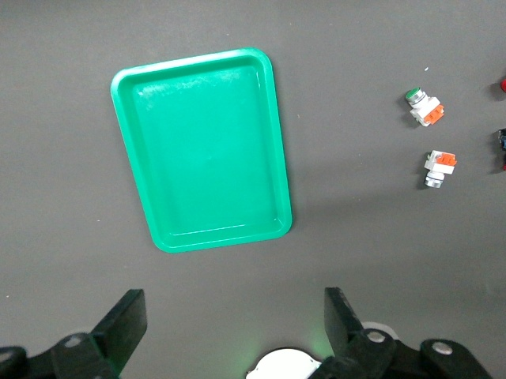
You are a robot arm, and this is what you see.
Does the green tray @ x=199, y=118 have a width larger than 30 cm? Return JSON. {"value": false}
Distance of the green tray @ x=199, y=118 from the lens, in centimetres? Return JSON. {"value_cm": 53.1}
